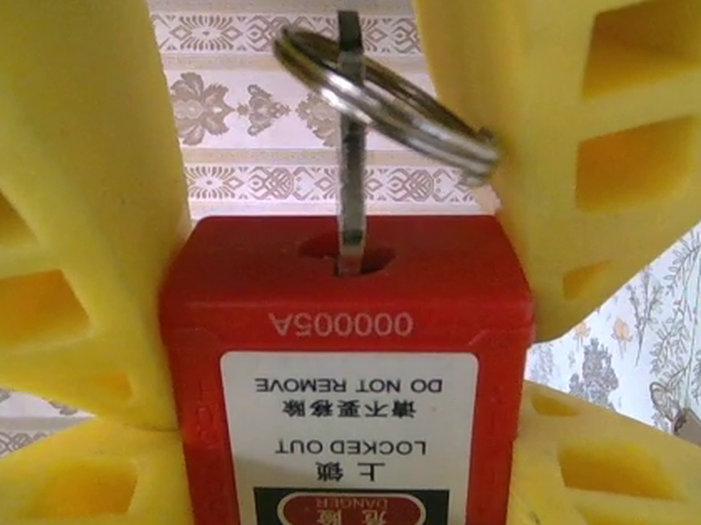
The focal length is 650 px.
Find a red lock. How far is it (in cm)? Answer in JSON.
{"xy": [349, 404], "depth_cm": 6.9}
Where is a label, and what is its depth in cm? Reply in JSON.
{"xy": [349, 440], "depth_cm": 7.1}
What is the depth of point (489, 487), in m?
0.073
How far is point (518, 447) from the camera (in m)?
0.072
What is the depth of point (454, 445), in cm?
7.0
